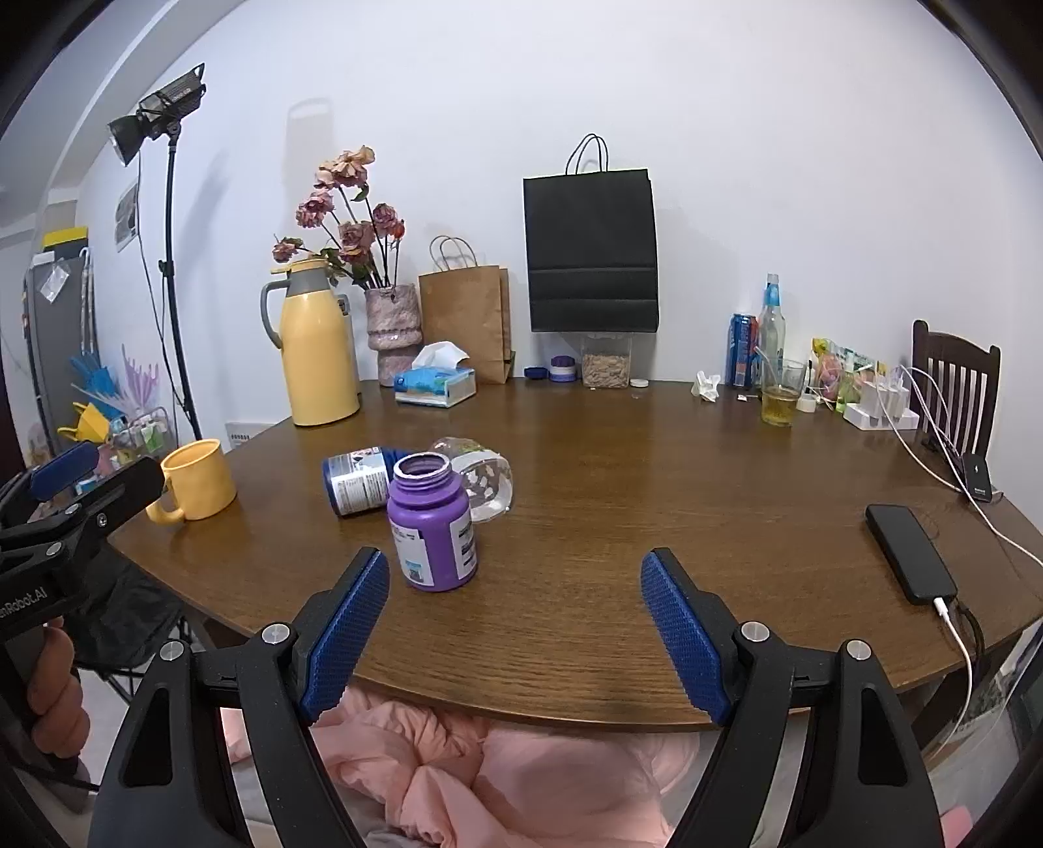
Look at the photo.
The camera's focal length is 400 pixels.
Suppose a coordinate system puts the purple bottle at (429,511) at a lower x than the cup. Toward which image side, left or right, does x increase?
left

Would pulling the cup to the left bring it closer to the centre of the photo?
no

